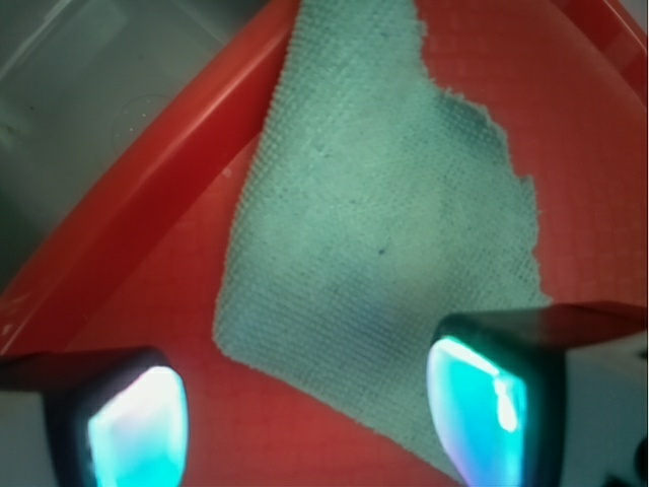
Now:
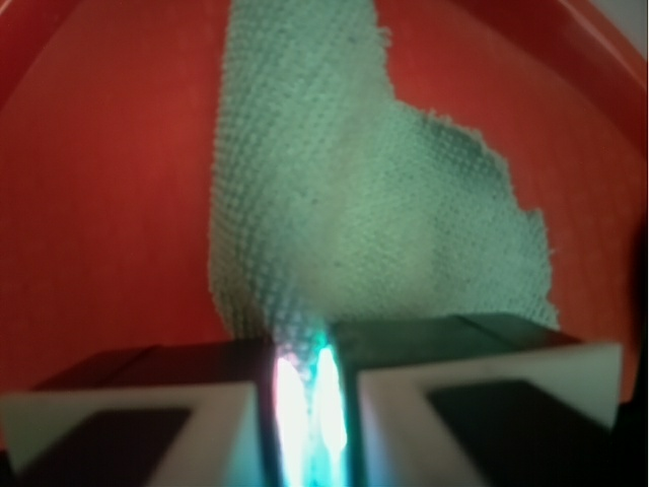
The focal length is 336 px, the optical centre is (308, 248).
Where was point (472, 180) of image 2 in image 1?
moved
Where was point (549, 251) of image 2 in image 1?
moved
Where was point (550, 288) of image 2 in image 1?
moved
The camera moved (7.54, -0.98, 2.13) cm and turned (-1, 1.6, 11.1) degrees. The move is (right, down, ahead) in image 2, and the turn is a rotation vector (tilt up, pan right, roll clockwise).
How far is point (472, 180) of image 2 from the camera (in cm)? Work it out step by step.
In image 1: it moved, so can't triangulate
Depth by eye ≈ 8.1 cm
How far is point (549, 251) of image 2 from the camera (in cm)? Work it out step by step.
In image 1: it moved, so can't triangulate
Depth by eye ≈ 8.0 cm
